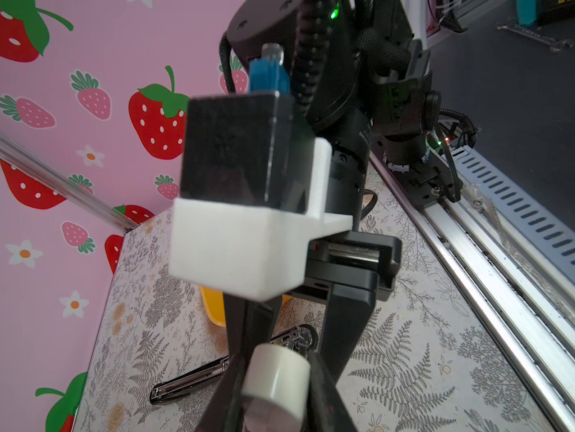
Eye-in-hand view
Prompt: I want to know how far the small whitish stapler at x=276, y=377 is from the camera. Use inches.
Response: Approximately 3.0 in.

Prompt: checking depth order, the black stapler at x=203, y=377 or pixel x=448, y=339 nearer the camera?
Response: Pixel x=448, y=339.

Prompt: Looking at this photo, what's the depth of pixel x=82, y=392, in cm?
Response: Approximately 49.6 cm.

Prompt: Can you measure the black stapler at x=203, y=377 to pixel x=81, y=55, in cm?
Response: Approximately 61.4 cm.

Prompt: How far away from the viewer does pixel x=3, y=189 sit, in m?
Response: Approximately 0.528 m.

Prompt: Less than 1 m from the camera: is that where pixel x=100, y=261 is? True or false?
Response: True.

